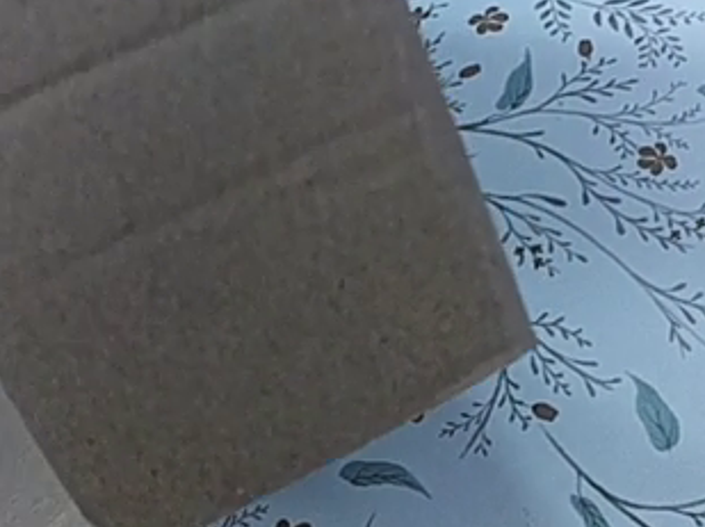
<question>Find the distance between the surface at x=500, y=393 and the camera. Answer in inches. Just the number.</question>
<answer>9.8</answer>
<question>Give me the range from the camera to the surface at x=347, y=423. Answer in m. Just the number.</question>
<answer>0.077</answer>
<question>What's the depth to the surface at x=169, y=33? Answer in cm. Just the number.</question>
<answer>6.6</answer>
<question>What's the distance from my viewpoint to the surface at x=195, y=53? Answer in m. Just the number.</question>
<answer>0.067</answer>
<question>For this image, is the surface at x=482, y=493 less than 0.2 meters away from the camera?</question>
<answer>No</answer>
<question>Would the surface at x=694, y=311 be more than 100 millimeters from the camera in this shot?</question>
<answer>Yes</answer>
